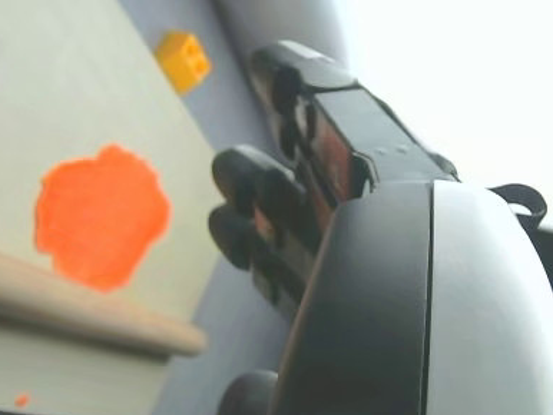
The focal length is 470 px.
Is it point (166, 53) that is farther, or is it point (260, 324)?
point (260, 324)

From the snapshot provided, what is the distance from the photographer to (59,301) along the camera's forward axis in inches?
10.00

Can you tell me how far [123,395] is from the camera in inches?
13.99

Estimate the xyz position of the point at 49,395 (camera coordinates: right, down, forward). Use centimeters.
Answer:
(-13.5, 11.3, 29.4)

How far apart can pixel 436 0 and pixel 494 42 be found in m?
0.06

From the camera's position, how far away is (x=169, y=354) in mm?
370

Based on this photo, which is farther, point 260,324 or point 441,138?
point 260,324

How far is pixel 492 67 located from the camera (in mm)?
348

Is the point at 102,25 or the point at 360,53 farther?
the point at 360,53

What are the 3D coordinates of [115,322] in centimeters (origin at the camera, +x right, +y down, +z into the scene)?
(-9.6, 7.0, 29.4)

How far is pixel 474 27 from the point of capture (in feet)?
1.07

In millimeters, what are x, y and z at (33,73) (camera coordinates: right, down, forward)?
(-118, -65, 246)

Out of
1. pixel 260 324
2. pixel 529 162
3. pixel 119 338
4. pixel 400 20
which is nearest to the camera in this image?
pixel 119 338

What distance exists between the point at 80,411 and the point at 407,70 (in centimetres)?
34.8

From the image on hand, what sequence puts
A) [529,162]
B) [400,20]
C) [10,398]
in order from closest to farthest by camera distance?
[10,398]
[400,20]
[529,162]

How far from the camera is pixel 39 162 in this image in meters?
0.26

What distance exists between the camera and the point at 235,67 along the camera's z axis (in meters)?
0.41

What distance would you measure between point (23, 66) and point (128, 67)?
6.7cm

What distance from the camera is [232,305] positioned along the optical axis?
48.6 cm

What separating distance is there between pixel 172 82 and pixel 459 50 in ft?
0.70

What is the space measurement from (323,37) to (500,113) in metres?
0.17

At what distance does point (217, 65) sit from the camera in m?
0.39

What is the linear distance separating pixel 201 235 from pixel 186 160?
6.9 cm
